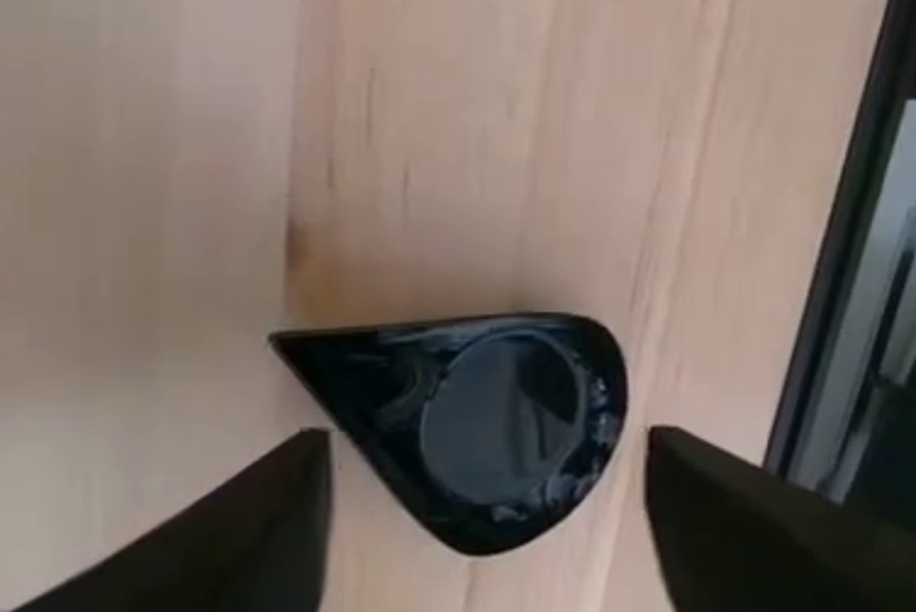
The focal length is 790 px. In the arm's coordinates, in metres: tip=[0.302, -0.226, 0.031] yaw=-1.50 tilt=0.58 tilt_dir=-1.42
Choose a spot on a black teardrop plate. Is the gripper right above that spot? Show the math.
Black teardrop plate: at (473, 427)
Spot straight below the gripper: (416, 419)
Gap right in the image ≈ 0.012 m
Gap up in the image ≈ -0.004 m
Image right, in the arm's axes = (cos(yaw), sin(yaw)) = (cos(-1.50), sin(-1.50)) = (0.071, -0.997)
Image up, in the arm's axes = (-sin(yaw), cos(yaw)) = (0.997, 0.071)
Move = gap right × image right + gap up × image up = 0.012 × (0.071, -0.997) + (-0.004) × (0.997, 0.071) = (-0.003, -0.012) m
Goal = tip + move = (0.302, -0.226) + (-0.003, -0.012) = (0.299, -0.238) m
Length of the move = √((-0.003)² + (-0.012)²) = 0.012 m
Lined up (within 0.02 m)? 0.012 < 0.02, so yes
